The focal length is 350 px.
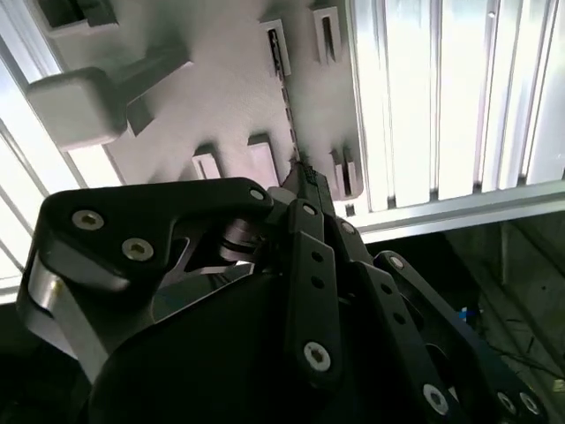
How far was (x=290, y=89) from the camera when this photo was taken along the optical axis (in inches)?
10.62

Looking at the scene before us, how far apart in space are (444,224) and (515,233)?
1.118 metres

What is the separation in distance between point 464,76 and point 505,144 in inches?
2.97

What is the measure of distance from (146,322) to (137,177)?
0.264m

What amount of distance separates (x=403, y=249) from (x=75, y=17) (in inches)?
47.60

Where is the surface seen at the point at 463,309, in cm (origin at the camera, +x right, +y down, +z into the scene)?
(54.6, 30.2, 104.3)

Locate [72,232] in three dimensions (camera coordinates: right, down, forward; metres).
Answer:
(-0.043, 0.005, 0.072)

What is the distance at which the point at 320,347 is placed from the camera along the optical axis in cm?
6.8

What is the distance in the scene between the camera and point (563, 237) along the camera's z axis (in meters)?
1.123

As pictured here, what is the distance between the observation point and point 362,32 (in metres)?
0.253

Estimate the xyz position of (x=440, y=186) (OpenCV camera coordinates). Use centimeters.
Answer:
(14.7, -2.1, 32.2)

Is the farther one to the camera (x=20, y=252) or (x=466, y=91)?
(x=20, y=252)

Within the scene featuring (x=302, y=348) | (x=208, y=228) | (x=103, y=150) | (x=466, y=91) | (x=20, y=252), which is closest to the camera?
(x=302, y=348)

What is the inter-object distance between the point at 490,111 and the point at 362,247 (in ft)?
0.766

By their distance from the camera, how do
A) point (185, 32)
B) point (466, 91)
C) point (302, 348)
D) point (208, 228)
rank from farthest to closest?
point (466, 91)
point (185, 32)
point (208, 228)
point (302, 348)

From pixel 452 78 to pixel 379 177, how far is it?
3.84 inches

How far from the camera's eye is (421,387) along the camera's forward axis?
2.67 inches

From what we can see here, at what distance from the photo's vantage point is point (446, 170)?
31.2 cm

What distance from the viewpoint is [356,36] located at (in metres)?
0.254

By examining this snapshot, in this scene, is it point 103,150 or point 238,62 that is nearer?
point 238,62

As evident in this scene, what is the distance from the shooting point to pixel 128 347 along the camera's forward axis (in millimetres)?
60

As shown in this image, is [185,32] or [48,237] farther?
[185,32]

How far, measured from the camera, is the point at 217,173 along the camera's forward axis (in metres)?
0.299
